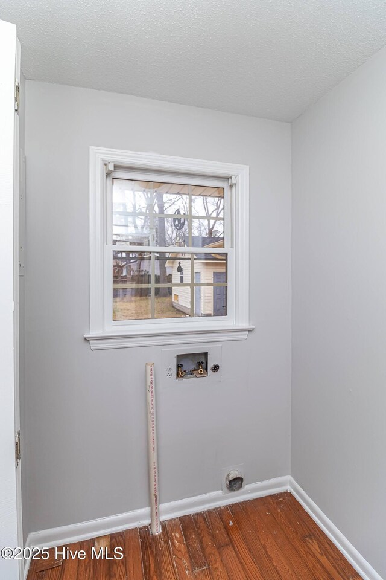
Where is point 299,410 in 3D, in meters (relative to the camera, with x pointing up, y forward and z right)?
(-0.83, 2.03, 0.73)

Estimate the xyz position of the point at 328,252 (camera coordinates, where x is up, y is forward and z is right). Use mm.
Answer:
(224, 1759, 806)

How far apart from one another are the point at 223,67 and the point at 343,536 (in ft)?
8.46

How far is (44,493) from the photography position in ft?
5.42

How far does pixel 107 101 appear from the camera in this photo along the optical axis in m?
1.70

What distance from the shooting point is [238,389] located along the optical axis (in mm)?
1998

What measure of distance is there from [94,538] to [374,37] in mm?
2935

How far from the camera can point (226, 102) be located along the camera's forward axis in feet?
5.93

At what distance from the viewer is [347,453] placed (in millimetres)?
1621

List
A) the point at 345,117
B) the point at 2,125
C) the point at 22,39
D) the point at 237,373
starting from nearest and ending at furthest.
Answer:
the point at 2,125 → the point at 22,39 → the point at 345,117 → the point at 237,373

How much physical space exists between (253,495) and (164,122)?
2.51 metres

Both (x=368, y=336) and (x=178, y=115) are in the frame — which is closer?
(x=368, y=336)

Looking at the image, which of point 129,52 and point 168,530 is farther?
point 168,530

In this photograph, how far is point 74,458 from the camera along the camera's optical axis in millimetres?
1705

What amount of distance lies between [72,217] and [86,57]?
30.6 inches

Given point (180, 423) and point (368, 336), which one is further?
point (180, 423)

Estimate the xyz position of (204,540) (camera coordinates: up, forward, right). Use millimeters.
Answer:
(-1434, 1694, 64)

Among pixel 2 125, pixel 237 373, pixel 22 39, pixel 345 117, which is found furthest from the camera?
pixel 237 373

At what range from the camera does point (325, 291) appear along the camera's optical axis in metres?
1.79

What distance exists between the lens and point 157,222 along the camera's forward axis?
75.1 inches

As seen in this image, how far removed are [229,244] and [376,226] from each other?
88cm

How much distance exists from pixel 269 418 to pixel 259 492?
50 cm

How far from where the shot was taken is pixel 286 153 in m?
2.06
